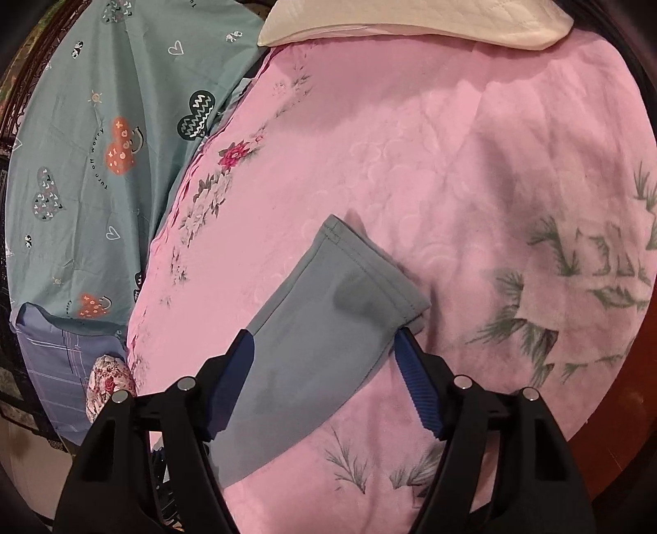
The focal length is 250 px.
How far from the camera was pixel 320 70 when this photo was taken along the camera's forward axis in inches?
13.54

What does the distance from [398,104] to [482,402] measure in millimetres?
241

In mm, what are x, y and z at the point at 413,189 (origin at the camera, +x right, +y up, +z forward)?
(59, 53, 157)

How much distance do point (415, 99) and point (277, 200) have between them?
0.603 ft

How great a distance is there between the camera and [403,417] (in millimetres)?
107

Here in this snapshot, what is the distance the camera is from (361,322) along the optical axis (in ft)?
0.477

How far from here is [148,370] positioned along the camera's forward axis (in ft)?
1.817

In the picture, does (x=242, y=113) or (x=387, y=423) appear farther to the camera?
(x=242, y=113)

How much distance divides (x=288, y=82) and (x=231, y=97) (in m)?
0.194

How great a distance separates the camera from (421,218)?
0.145 m

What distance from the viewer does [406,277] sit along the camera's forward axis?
13.9 centimetres

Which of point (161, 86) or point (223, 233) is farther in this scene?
point (161, 86)

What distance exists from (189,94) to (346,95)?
510mm

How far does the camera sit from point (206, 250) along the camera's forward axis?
37.8 cm

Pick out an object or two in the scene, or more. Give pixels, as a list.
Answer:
- teal printed sheet (95, 136)

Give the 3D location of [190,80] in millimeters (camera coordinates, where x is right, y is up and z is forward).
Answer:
(-357, 498, 459)

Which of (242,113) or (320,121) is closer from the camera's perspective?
(320,121)

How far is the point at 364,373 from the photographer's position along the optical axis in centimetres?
13.4
